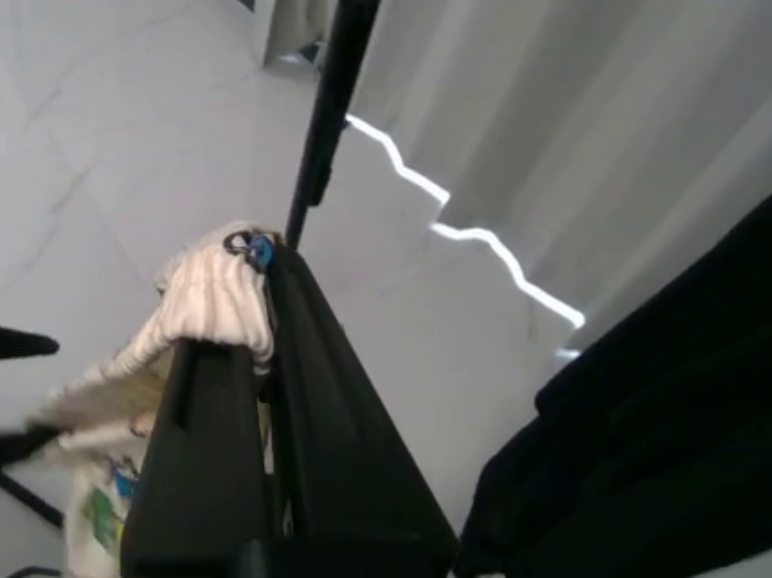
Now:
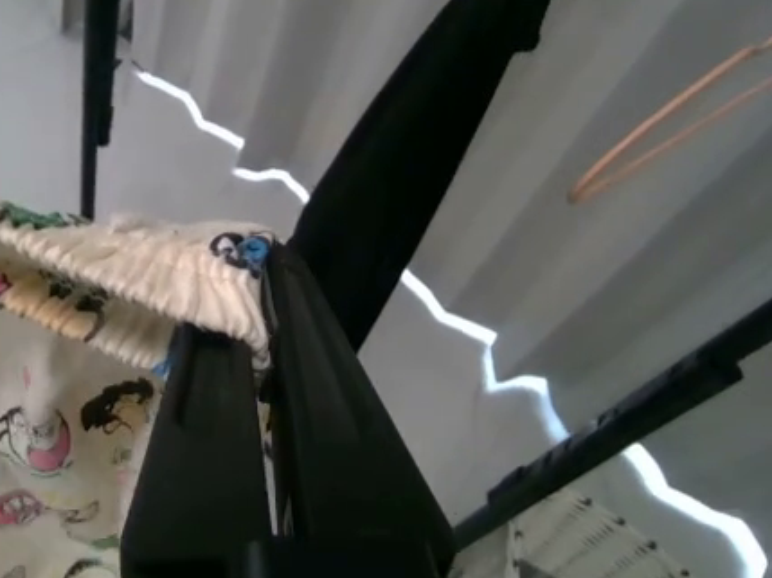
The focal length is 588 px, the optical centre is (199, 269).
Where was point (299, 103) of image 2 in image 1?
[524, 161]
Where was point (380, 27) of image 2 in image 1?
[648, 84]
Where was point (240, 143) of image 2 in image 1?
[444, 197]
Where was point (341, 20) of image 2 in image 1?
[593, 73]
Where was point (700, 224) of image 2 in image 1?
out of view
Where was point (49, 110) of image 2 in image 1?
[243, 146]
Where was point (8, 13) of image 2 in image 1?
[212, 46]
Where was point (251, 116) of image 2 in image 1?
[462, 169]
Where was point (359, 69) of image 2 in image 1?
[609, 129]
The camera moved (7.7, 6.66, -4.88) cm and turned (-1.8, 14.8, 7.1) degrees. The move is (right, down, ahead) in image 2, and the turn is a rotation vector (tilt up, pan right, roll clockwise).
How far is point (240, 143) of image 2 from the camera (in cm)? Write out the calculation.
Match in image 1: (444, 197)
Lens distortion: small
With the camera's turn undone = (444, 197) rotated by (1.8, -14.8, -7.1) degrees = (270, 165)
Parallax in x = 270 - 240 = 30 px
Pixels from centre = 270 - 199 = 71 px
Depth = (focal length · move right - pixels from centre · move ahead) / parallax = (588 · 7.7 - 71 · (-4.88)) / 30 = (4527.6 - (-346.48)) / 30 = 4874.08 / 30 = 162.5 cm
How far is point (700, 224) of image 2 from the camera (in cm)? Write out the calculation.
Match in image 1: out of view, so can't triangulate
Estimated depth ≈ 94.4 cm
